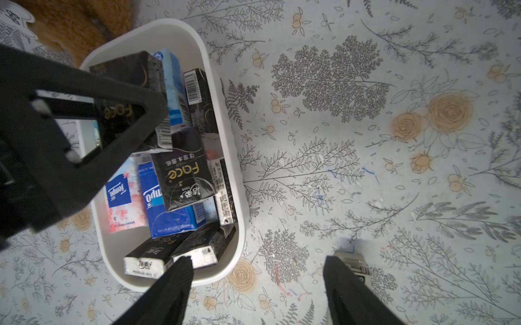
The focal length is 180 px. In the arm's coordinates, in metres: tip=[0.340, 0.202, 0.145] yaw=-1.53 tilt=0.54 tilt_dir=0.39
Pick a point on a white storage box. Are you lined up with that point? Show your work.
White storage box: pixel (167, 33)
Where the gripper would land: (280, 212)
Gap right in the picture ≈ -0.106 m
Gap up in the picture ≈ 0.174 m
Picture right, in the arm's axes = (cos(yaw), sin(yaw)) = (cos(-1.53), sin(-1.53)) = (0.041, -0.999)
Picture up, in the arm's axes = (-sin(yaw), cos(yaw)) = (0.999, 0.041)
Move = gap right × picture right + gap up × picture up = -0.106 × (0.041, -0.999) + 0.174 × (0.999, 0.041) = (0.169, 0.113) m
Goal = tip + move = (0.340, 0.202) + (0.169, 0.113) = (0.509, 0.315) m
Distance to move = √(0.169² + 0.113²) = 0.203 m
Lined up (within 0.02 m)? 0.203 ≥ 0.02, so no
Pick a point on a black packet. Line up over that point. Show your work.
Black packet: pixel (181, 169)
Where the gripper would land: (280, 212)
Gap right in the picture ≈ -0.080 m
Gap up in the picture ≈ 0.047 m
Picture right, in the arm's axes = (cos(yaw), sin(yaw)) = (cos(-1.53), sin(-1.53)) = (0.041, -0.999)
Picture up, in the arm's axes = (-sin(yaw), cos(yaw)) = (0.999, 0.041)
Move = gap right × picture right + gap up × picture up = -0.080 × (0.041, -0.999) + 0.047 × (0.999, 0.041) = (0.044, 0.082) m
Goal = tip + move = (0.340, 0.202) + (0.044, 0.082) = (0.384, 0.284) m
Distance to move = √(0.044² + 0.082²) = 0.093 m
Lined up already (within 0.02 m)? 0.093 ≥ 0.02, so no
